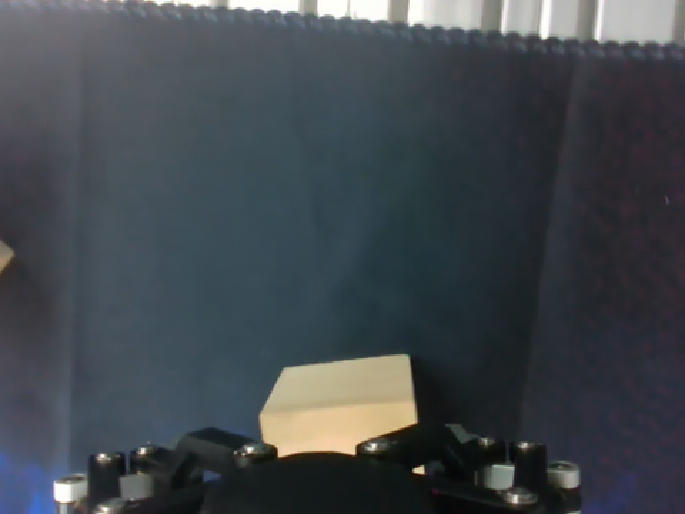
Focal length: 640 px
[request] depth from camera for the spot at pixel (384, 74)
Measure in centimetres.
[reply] 28.6 cm.
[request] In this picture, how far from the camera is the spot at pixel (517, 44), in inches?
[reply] 11.1 in.
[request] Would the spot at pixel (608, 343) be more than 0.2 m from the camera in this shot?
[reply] Yep.
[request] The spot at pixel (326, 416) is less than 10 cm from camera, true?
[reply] Nope.
